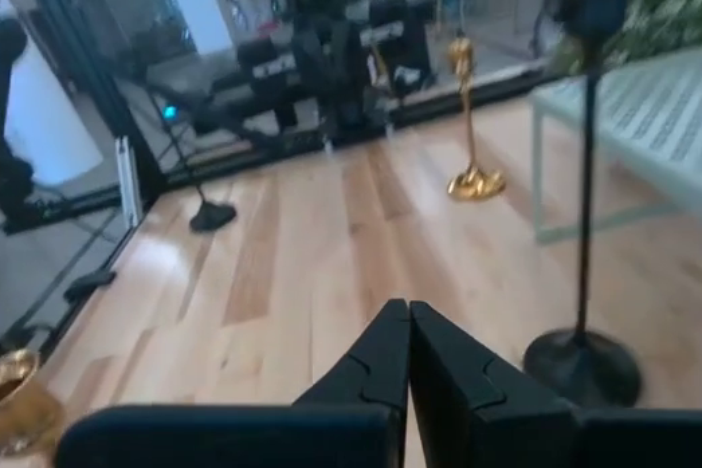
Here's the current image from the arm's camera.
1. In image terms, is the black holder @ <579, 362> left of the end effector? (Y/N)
N
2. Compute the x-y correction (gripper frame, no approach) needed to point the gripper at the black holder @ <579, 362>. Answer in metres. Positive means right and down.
[0.114, 0.100]
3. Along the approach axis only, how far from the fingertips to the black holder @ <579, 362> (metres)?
0.119
